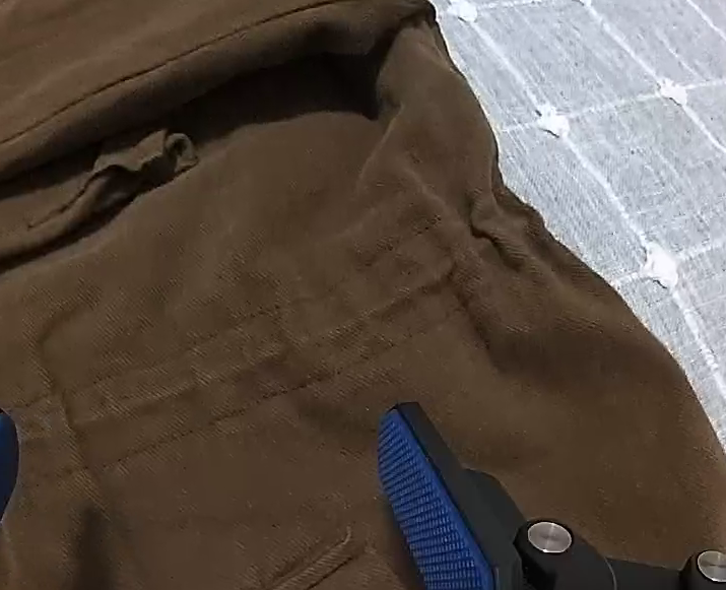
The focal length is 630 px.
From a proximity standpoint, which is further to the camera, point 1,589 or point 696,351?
point 696,351

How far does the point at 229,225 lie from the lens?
0.589 ft

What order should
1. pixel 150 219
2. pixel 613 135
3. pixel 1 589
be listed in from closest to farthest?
pixel 1 589 < pixel 150 219 < pixel 613 135

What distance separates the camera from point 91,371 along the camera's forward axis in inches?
6.29

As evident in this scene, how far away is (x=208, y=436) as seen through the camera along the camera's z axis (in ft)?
0.510

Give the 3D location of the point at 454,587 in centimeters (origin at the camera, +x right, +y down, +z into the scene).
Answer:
(1.5, 4.2, 8.4)

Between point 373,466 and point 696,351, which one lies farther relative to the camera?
point 696,351

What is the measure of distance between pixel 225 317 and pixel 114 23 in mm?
125

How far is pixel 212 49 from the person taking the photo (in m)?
0.180

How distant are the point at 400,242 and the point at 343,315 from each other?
0.088ft

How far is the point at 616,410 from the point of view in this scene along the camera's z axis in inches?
6.23

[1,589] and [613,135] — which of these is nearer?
[1,589]

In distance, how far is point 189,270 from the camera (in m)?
0.173

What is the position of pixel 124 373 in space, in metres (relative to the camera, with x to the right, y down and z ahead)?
(-0.064, 0.022, 0.160)

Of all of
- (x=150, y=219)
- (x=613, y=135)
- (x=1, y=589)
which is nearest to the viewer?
(x=1, y=589)

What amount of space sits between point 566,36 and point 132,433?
0.805ft

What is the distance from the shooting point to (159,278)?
172 mm

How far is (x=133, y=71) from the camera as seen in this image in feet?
0.594

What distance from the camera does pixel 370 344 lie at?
16.7cm

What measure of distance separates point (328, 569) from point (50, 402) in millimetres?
88

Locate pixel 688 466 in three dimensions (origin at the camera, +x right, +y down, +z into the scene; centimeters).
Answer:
(9.2, 4.8, 15.0)

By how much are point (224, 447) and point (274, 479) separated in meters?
0.015
